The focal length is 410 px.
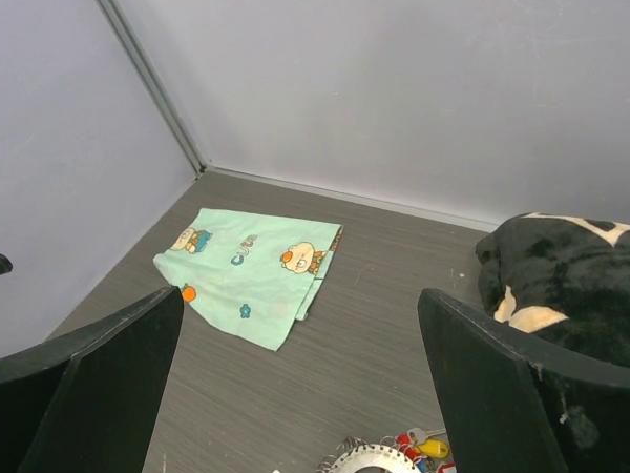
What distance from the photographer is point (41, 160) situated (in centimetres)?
79.9

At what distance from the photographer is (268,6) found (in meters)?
0.68

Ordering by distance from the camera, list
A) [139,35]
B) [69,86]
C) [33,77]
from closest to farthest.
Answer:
[33,77] → [69,86] → [139,35]

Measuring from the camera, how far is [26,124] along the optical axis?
0.77 m

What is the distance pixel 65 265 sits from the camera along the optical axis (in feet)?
2.89

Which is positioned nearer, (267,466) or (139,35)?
(267,466)

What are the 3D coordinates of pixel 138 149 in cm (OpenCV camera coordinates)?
(-42.2, -20.6, 97.5)

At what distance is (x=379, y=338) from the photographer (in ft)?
2.15

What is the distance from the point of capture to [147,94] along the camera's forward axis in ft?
3.16

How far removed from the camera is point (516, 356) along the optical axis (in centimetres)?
8.4

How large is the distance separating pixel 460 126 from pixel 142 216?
30.09 inches

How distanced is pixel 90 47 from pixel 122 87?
0.320ft

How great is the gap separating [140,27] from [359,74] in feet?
1.66

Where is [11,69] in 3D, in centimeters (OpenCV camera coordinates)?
(-54.5, -29.9, 72.7)

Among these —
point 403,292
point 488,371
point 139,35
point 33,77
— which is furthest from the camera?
point 139,35

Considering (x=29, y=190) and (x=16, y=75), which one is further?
(x=29, y=190)

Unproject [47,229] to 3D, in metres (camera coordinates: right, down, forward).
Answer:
(-0.554, -0.014, 0.836)

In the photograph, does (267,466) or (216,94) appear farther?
(216,94)

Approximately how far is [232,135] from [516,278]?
69.8 centimetres

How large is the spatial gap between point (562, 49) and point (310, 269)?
0.50m

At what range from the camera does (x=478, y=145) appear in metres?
0.66

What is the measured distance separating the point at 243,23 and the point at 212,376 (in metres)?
0.61

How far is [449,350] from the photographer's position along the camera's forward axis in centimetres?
12.0
